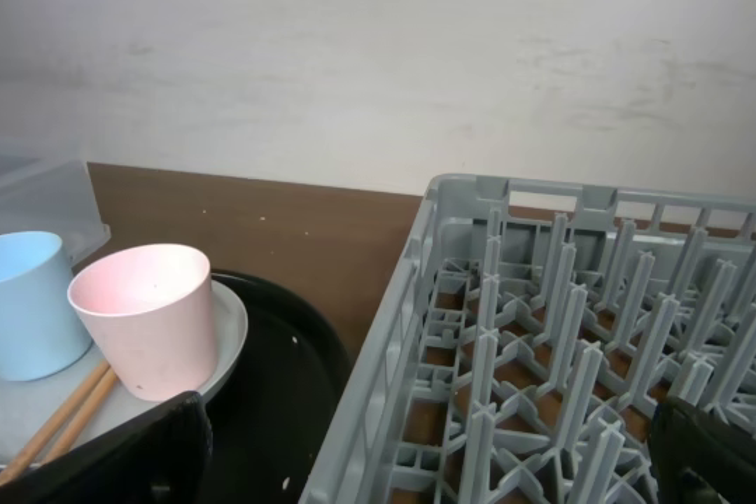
Prompt: If the white plate at pixel 17,403 were pushed sideways toward the image's middle, would it go right or left?
Response: right

Prompt: Would rotating the camera to the right push the pink cup further from the centre of view?
Response: yes

Prompt: When the gripper slides sideways to push the pink cup, which side of the gripper trails, right or left, from the camera's view?
Response: right

